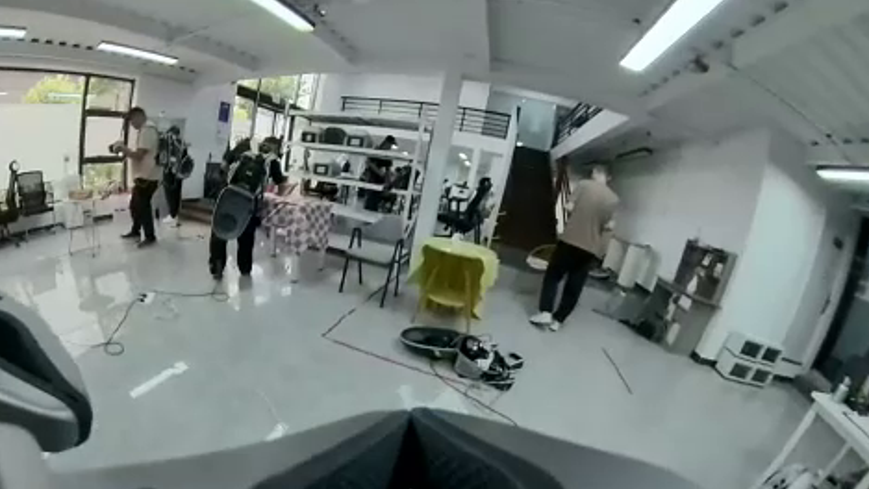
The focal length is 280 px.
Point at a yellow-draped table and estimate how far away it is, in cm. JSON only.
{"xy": [454, 278], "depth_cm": 244.2}
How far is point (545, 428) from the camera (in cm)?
141.3
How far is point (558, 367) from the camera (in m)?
2.060
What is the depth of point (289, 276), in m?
2.806
